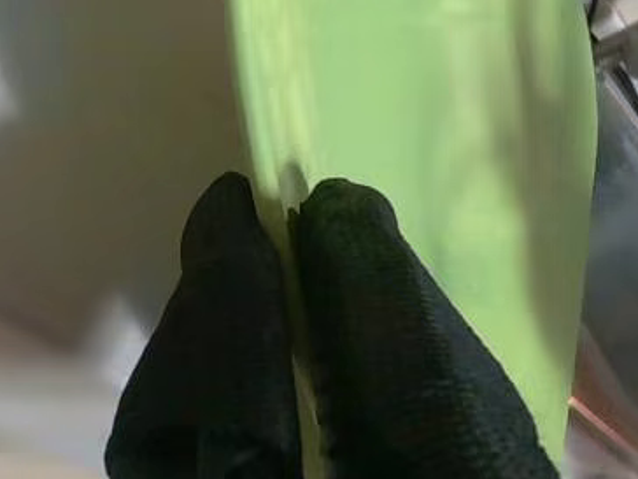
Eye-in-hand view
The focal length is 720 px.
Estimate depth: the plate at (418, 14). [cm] 18.0 cm
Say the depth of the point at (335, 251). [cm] 7.9 cm
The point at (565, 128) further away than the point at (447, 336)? yes
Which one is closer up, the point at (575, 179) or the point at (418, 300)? the point at (418, 300)
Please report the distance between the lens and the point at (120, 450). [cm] 6.3 cm
